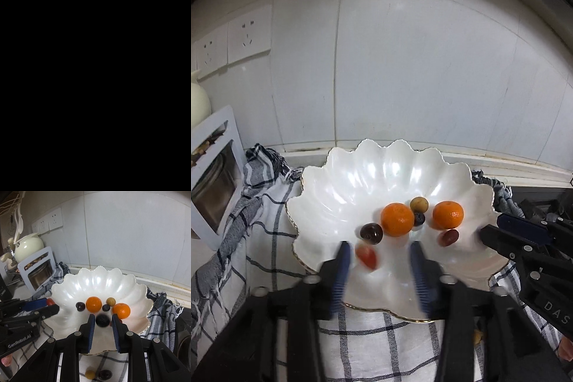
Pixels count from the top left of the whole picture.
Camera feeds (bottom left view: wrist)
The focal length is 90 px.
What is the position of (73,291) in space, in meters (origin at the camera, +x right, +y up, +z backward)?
(-0.074, -0.018, -0.302)

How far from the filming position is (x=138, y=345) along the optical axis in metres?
0.054

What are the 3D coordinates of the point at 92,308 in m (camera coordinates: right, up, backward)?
(-0.008, -0.058, -0.238)

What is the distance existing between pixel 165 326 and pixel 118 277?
0.215 metres

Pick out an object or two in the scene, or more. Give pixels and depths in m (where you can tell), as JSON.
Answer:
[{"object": "white scalloped bowl", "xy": [87, 285], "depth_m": 0.322}, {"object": "white-framed jar holder", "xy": [38, 269], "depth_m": 0.345}, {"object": "cream teapot", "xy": [28, 249]}, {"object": "blurred dark fruit", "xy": [102, 320]}, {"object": "yellow fruit", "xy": [90, 374]}]

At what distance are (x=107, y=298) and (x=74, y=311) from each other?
0.113m

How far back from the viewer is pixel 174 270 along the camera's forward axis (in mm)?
224

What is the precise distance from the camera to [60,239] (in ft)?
1.132

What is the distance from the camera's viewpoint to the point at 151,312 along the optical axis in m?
0.221

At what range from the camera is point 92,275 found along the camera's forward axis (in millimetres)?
328

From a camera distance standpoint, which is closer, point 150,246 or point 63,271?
point 150,246

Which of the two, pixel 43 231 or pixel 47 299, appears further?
pixel 43 231

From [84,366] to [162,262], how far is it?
374 mm

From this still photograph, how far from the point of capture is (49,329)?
0.222 meters

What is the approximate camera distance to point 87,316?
24.4 cm

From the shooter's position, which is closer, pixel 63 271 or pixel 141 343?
pixel 141 343

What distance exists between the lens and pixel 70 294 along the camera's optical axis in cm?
29.3

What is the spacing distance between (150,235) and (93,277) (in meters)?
0.246
